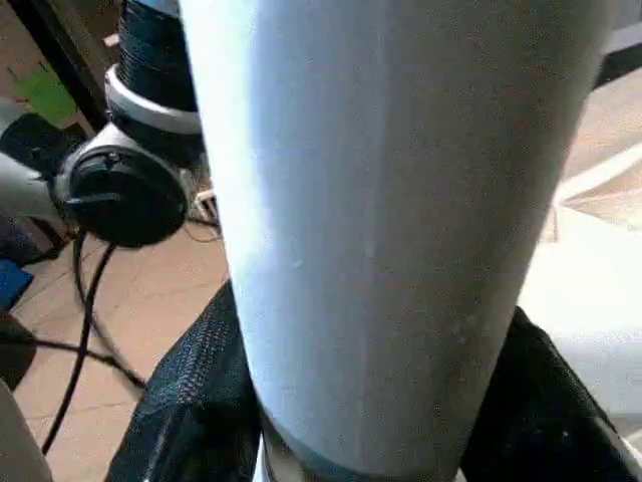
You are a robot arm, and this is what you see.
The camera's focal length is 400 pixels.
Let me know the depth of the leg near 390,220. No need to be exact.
4 centimetres
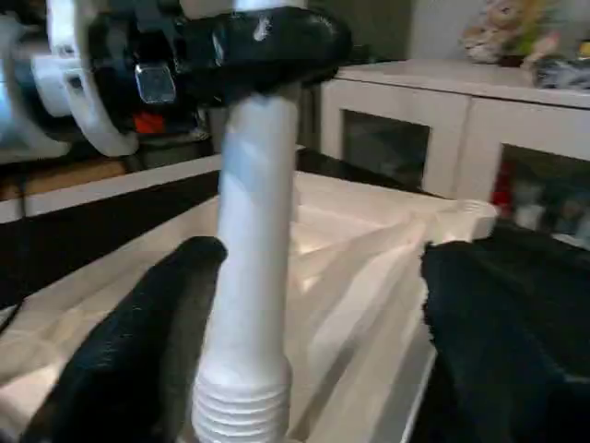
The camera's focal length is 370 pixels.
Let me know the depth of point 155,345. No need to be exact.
6 centimetres
